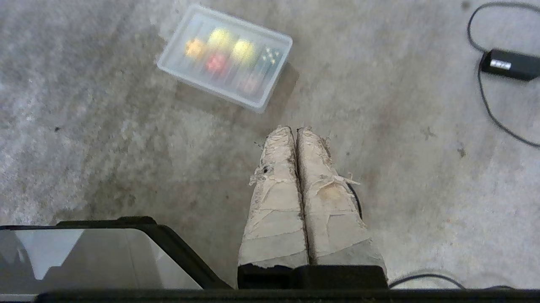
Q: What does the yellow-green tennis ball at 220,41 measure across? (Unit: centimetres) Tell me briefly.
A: I'd estimate 5.3 cm.
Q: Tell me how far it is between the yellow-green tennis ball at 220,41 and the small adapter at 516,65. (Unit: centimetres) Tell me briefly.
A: approx 67.2 cm
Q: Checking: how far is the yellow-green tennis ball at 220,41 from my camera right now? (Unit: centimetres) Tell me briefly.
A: Approximately 63.1 cm.
